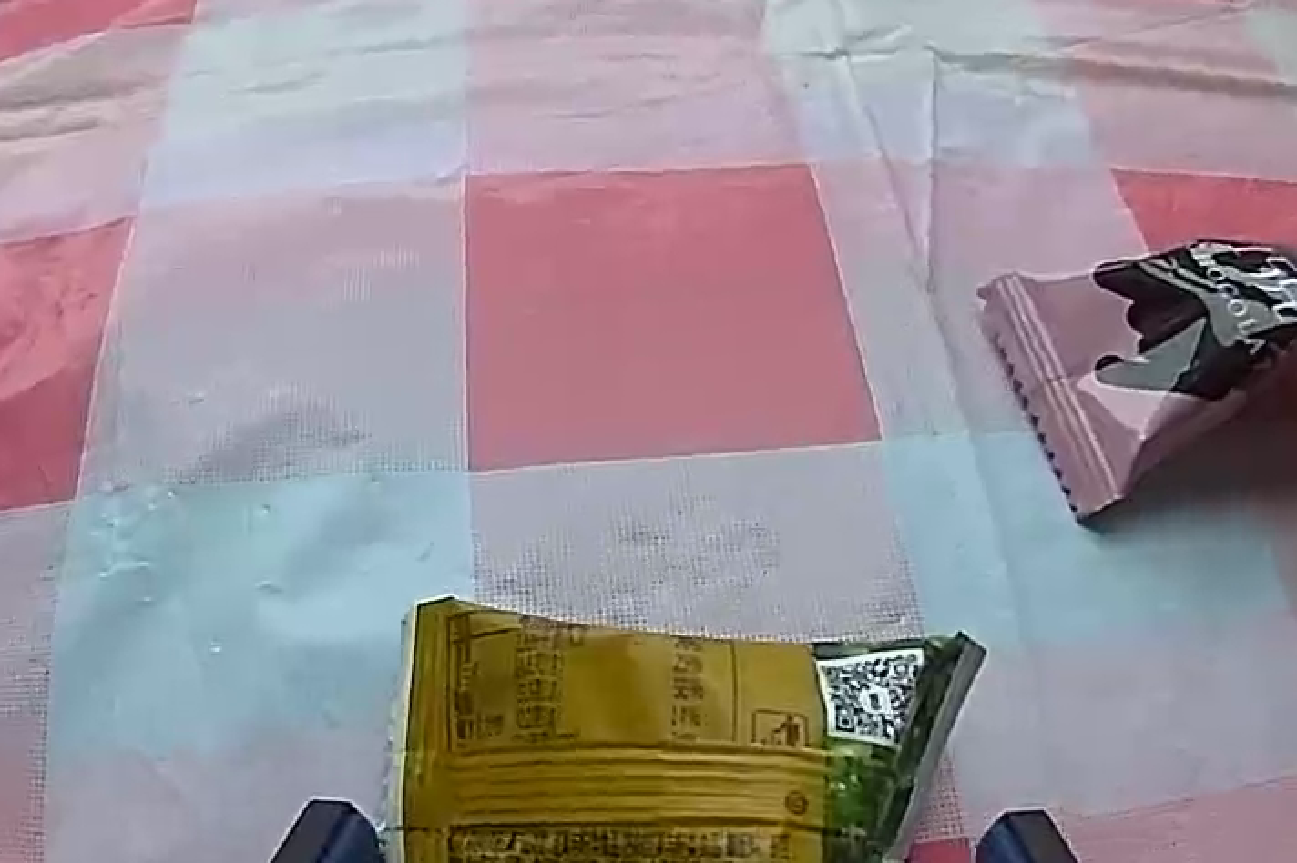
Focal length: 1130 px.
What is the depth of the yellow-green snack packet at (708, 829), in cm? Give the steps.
Real size ≈ 5.5 cm
Endpoints: (392, 829), (911, 829)
Apparent size = 911 − 392 = 519 px
Distance = focal length × real size ÷ apparent size = 1130 × 5.5 ÷ 519 = 12.0 cm
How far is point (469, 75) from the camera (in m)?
0.184
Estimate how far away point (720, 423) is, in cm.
15.2
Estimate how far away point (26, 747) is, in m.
0.124
